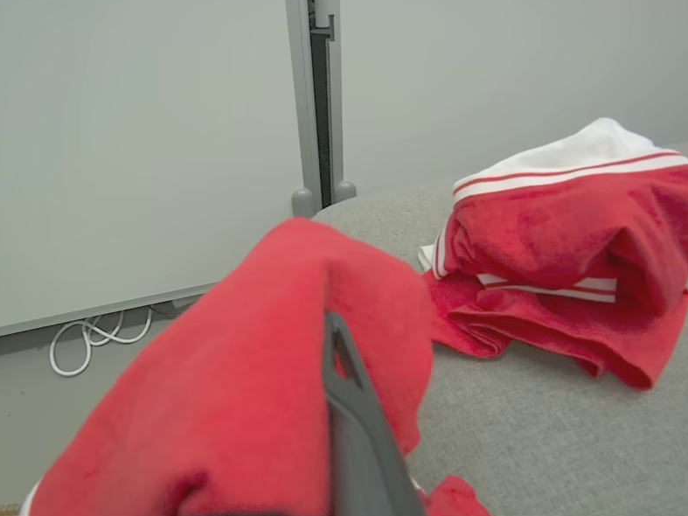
[request] Can you tell how far the garment at (573, 261) is from the camera, in cm? Round it. Digits only.
[reply] 22
[request] The garment at (573, 261) less wide than 30cm? (yes/no)
[reply] yes
